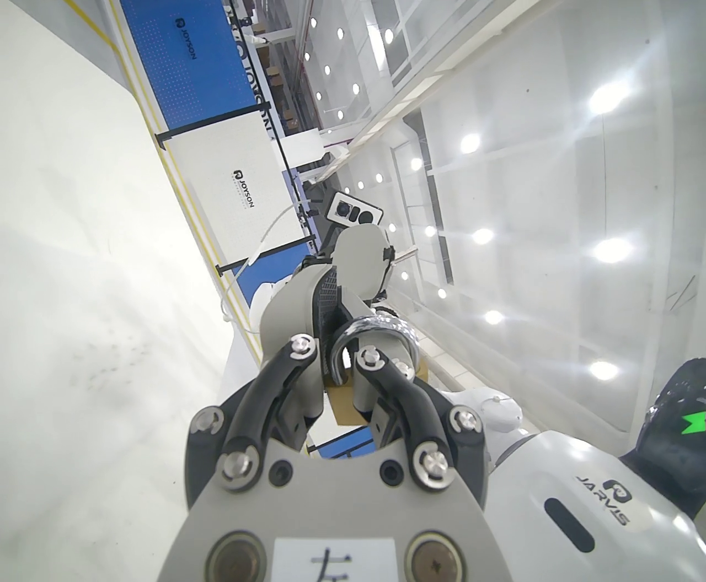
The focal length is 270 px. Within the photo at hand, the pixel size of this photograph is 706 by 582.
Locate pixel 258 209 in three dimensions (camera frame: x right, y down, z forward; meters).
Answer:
(-0.902, -0.877, 2.791)

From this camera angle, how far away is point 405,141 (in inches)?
329.67

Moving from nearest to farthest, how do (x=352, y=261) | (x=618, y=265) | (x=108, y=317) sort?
(x=352, y=261), (x=108, y=317), (x=618, y=265)

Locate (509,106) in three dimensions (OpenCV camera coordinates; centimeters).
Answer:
(399.3, -444.7, 603.9)

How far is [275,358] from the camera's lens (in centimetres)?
8.6

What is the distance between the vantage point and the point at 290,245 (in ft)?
10.071

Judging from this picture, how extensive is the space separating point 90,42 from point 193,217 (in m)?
1.493

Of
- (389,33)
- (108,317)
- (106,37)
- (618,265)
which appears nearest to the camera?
(108,317)

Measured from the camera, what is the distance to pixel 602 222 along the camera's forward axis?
218.06 inches

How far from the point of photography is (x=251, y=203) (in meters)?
2.745

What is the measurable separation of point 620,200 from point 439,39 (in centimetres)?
560.2

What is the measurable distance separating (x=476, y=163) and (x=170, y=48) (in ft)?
24.787

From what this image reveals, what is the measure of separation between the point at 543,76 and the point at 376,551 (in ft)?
26.725

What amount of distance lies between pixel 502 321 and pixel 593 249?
308.4 cm

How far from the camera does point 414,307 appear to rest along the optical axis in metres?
9.833

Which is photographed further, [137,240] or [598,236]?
[598,236]

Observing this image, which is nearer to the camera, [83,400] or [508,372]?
[83,400]

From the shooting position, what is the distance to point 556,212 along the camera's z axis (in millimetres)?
6201

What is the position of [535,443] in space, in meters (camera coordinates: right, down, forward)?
(0.315, 0.249, 0.412)

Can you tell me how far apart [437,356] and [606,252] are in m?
5.175

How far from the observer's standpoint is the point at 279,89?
9.714m

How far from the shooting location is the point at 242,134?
2486 millimetres

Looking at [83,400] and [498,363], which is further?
[498,363]
